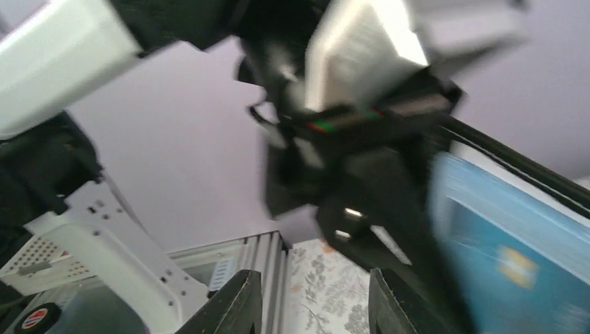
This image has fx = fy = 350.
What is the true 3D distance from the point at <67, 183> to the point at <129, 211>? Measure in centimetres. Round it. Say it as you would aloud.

Forty-four centimetres.

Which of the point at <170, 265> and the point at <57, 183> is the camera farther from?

The point at <170, 265>.

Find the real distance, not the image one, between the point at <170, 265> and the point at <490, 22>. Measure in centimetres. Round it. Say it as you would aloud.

Forty centimetres.

